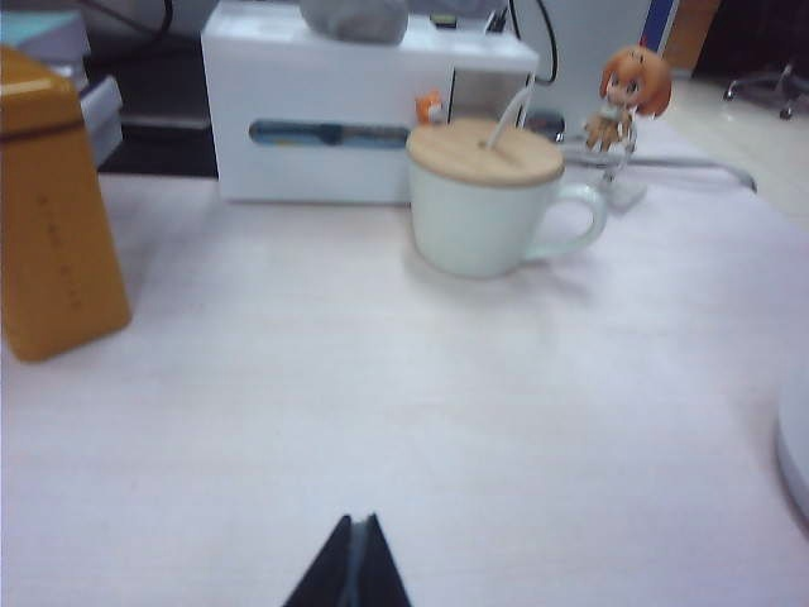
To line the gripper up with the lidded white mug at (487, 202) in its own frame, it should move 2 inches right and 2 inches down.
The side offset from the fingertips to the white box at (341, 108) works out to 2 inches left.
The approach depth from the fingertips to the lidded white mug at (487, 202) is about 10 inches.
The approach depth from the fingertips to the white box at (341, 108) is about 14 inches.
